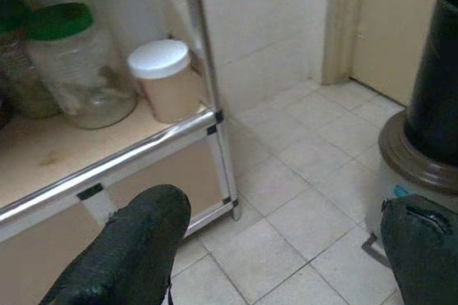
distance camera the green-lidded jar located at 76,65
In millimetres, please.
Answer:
Estimated at 592 mm.
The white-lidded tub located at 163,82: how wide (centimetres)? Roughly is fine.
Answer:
Roughly 10 cm.
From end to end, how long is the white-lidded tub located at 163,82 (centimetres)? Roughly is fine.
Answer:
Approximately 16 cm.
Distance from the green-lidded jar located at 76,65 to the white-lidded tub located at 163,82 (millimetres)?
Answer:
Around 154 mm, point to point.
